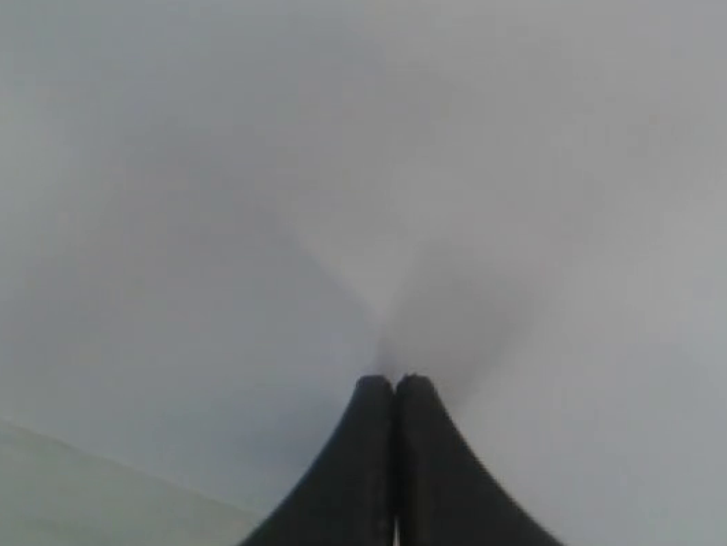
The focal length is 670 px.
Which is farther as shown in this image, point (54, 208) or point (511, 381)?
point (511, 381)

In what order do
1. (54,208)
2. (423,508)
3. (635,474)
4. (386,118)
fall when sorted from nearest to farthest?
(423,508) < (54,208) < (386,118) < (635,474)

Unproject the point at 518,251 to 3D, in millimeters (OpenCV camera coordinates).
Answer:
(32, -5, 140)

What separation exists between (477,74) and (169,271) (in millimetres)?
72

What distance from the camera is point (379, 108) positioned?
128 mm

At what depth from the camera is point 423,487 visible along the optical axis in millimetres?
82

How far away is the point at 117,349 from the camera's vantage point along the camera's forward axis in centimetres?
11.0

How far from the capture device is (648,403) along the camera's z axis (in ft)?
0.499

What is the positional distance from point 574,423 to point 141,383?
0.088 meters

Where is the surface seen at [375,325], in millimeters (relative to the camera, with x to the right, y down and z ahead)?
(2, 10, 127)

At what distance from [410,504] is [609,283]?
0.281 ft

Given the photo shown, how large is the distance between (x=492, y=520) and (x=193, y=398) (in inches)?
2.31

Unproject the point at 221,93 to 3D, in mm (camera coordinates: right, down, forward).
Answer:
(-25, -31, 116)

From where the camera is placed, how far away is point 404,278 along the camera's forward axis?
5.11 inches

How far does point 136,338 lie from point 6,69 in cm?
4.6

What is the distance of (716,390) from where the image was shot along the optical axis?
0.160 meters

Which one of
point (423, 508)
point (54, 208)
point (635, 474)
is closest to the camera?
point (423, 508)

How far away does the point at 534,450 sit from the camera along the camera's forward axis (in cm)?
14.0

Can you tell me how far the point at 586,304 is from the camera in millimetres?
146

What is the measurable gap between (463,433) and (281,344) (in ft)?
0.136

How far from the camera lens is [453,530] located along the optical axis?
0.073 m

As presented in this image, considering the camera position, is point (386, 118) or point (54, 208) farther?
point (386, 118)

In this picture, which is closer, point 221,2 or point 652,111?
point 221,2
